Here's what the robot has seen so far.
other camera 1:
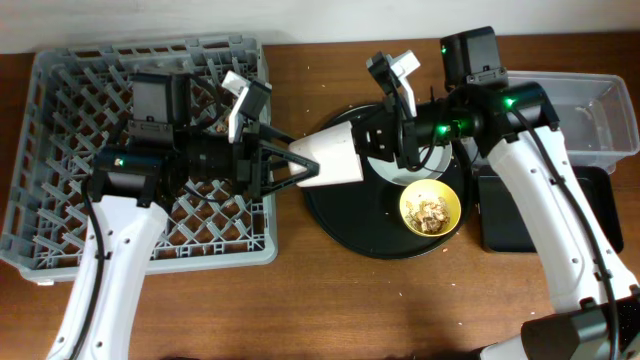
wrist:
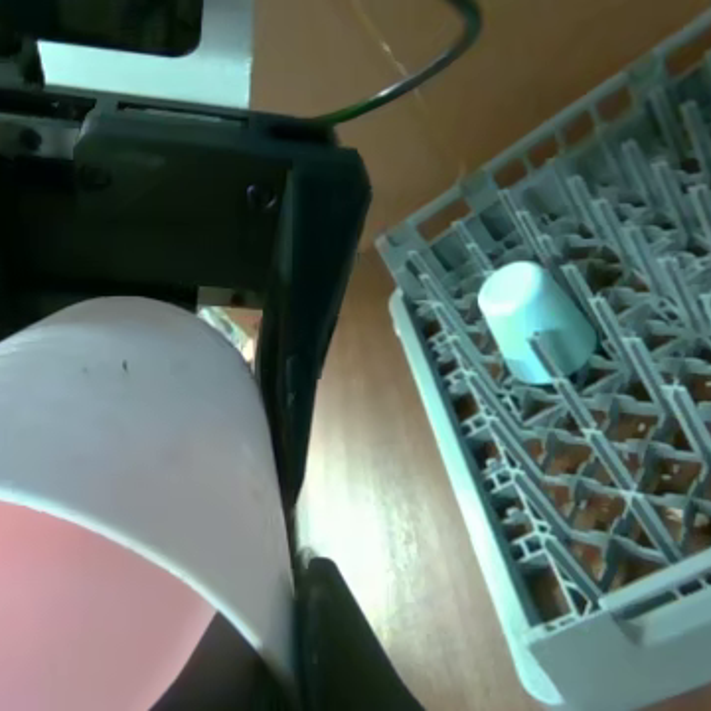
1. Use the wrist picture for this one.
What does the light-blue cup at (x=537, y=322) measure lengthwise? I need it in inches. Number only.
4.0
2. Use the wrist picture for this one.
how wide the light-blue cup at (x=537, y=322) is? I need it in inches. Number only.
2.7
